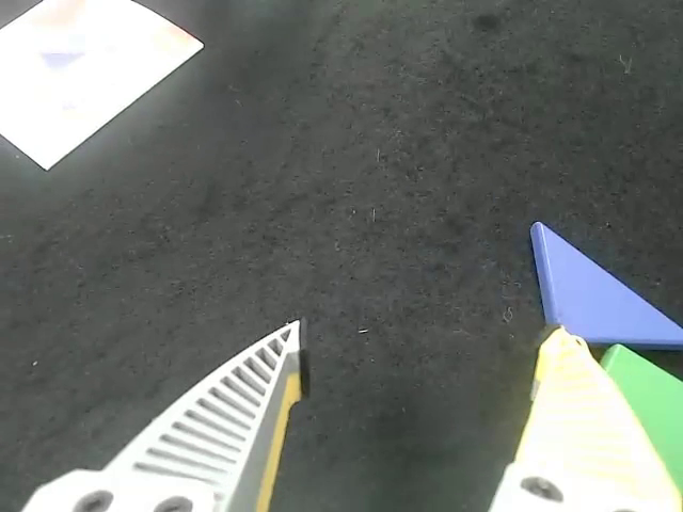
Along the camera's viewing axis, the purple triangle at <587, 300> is 16.8 cm out.
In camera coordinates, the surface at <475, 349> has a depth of 16.9 cm.
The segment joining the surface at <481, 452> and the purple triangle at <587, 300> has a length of 6.3 cm.
